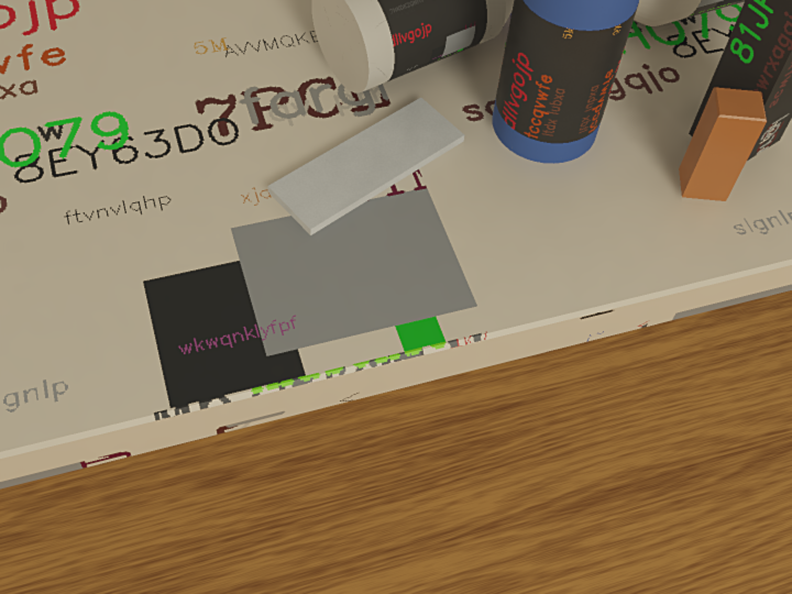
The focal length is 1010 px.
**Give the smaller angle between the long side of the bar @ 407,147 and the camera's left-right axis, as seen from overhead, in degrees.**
40°

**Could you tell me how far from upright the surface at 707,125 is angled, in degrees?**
1°

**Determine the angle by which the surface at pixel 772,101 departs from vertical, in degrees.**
0°

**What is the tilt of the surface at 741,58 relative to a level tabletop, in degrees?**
90°

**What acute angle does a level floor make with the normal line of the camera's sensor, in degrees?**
56°

